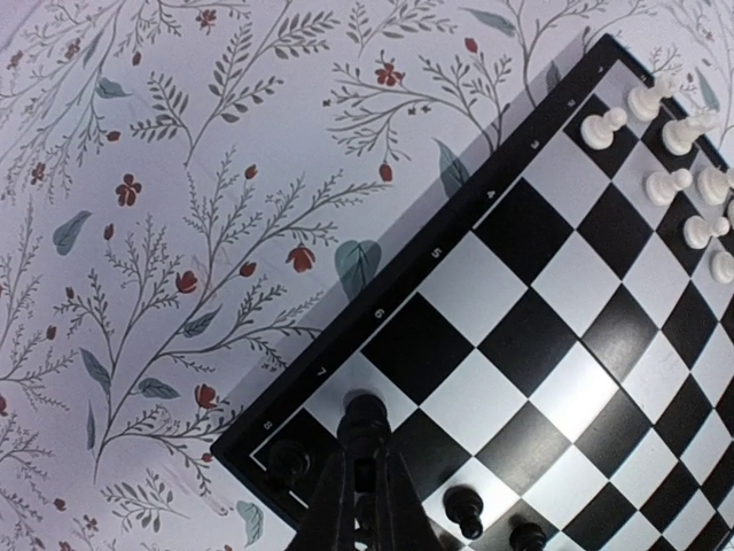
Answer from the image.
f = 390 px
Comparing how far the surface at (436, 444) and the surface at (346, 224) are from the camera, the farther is the surface at (346, 224).
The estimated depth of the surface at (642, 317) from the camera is 141 mm.
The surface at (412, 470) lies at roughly 141 mm from the camera.
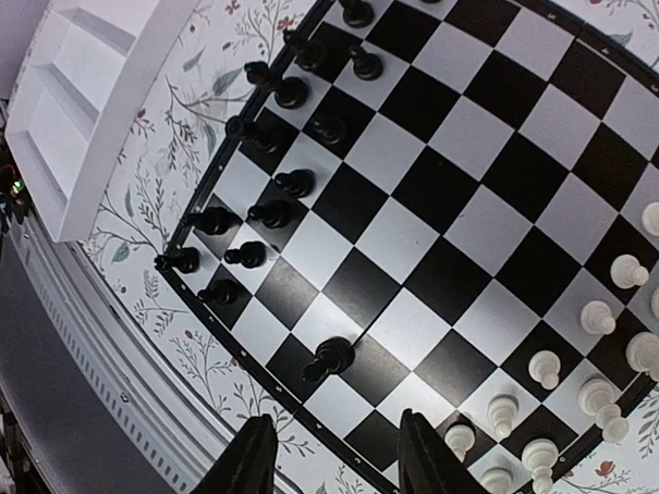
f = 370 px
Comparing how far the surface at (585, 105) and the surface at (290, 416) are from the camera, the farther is the surface at (290, 416).
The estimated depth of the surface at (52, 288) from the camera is 358 mm.
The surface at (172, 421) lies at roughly 282 mm from the camera.
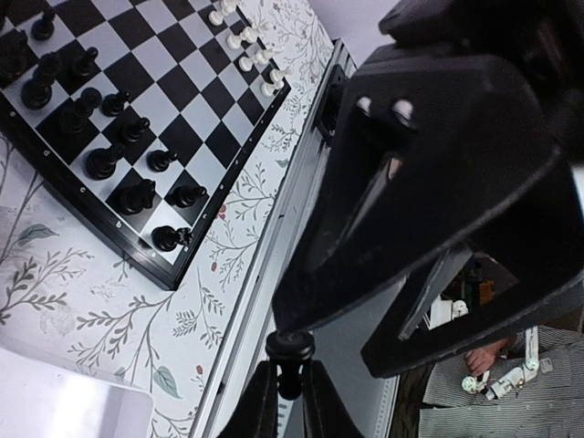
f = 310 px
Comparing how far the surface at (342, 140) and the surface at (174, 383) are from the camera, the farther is the surface at (174, 383).
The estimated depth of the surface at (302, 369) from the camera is 84 mm.
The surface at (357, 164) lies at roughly 87 mm from the camera.
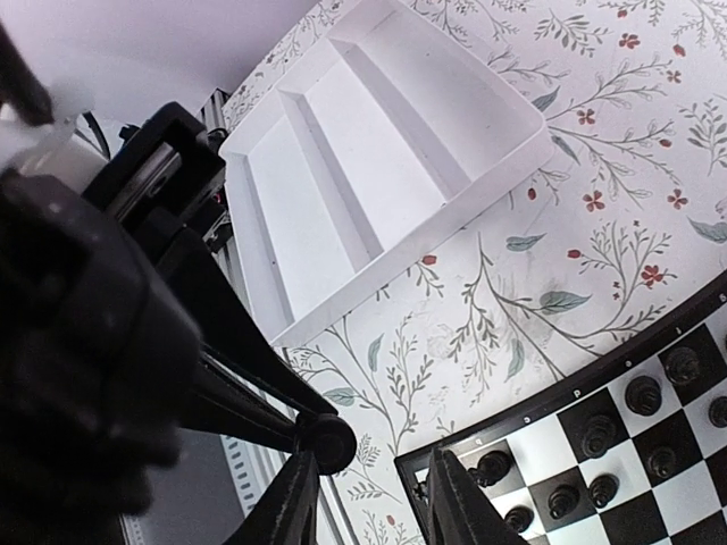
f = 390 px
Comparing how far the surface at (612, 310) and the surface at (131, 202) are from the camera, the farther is the surface at (612, 310).
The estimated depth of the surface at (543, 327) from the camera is 212 mm.
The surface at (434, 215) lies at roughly 233 mm from the camera.
